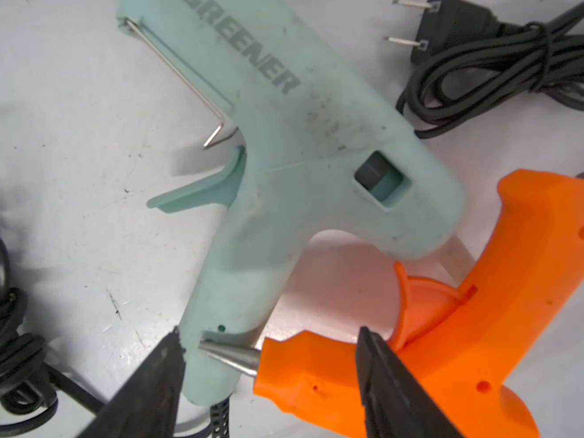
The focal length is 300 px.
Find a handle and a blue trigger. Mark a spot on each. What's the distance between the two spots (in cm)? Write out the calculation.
Handle: pixel (258, 245), depth ≈ 10.8 cm
Blue trigger: pixel (217, 188), depth ≈ 11.8 cm
Difference in the image plane ≈ 2.5 cm
Depth difference = 11.8 − 10.8 = 1.0 cm
Distance = √(difference in the image plane² + depth difference²) = √(2.5² + 1.0²) = 2.7 cm
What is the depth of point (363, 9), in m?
0.12
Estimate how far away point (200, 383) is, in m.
0.12
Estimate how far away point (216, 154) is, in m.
0.14
